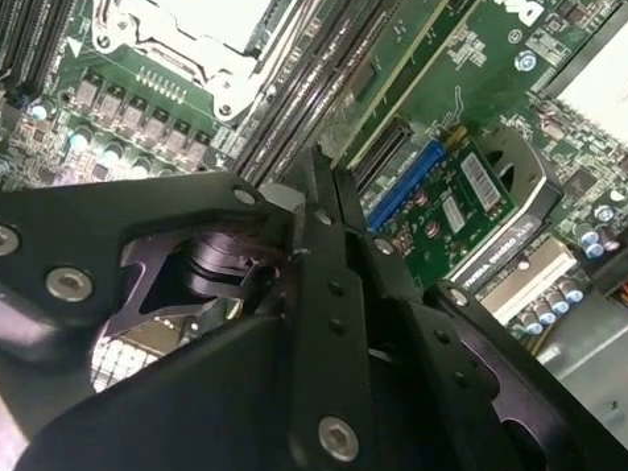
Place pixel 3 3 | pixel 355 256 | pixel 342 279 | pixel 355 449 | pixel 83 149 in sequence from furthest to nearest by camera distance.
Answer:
pixel 83 149 → pixel 3 3 → pixel 355 256 → pixel 342 279 → pixel 355 449

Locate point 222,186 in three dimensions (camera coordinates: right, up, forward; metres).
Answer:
(-0.021, 0.011, 0.116)

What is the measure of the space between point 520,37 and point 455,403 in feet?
0.559

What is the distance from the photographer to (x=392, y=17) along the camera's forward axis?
192 millimetres

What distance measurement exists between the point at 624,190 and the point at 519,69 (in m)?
0.083

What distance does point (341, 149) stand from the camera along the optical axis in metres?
0.168

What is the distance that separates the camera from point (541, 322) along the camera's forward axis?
0.930 feet

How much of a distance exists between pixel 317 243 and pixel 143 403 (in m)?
0.058

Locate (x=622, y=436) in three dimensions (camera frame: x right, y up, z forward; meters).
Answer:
(0.134, -0.087, 0.238)

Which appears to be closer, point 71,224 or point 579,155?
point 71,224

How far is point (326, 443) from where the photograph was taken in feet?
0.214

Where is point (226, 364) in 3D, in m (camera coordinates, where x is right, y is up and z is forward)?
(-0.013, -0.019, 0.078)

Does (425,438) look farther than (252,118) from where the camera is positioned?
No

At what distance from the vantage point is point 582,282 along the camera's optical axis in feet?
0.902

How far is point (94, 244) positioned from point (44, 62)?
16.4 centimetres

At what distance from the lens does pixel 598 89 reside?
20.7 centimetres

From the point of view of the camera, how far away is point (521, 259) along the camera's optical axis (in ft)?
0.842

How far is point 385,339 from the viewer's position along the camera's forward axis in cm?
10.6

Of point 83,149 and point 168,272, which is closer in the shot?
point 168,272

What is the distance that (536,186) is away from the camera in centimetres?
16.8

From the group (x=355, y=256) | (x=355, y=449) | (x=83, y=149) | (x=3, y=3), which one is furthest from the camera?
(x=83, y=149)

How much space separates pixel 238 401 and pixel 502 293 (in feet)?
0.735
